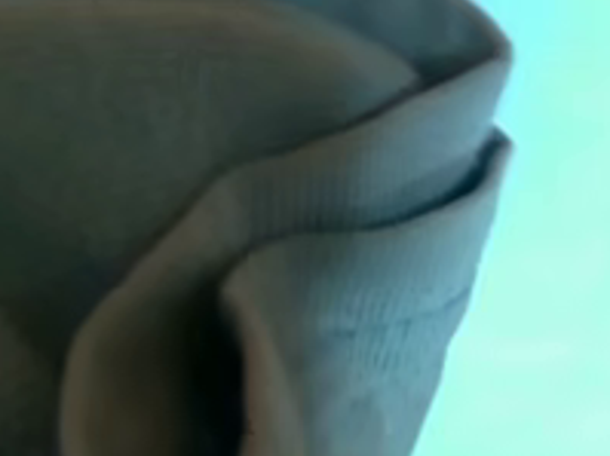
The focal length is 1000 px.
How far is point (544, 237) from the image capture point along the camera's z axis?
0.219 meters

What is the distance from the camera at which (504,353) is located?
232 mm

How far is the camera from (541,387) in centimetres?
23.9

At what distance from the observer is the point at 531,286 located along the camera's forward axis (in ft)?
0.738

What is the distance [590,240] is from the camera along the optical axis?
0.222 m
